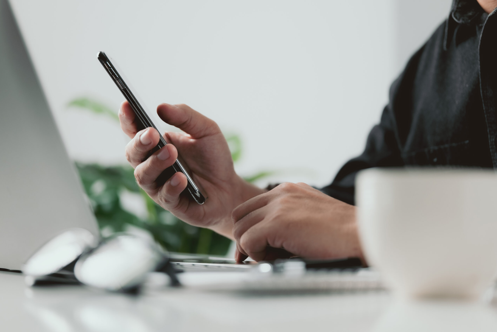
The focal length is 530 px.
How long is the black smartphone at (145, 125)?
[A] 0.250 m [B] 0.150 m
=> B
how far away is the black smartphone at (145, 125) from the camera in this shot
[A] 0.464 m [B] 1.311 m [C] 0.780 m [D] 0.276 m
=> A
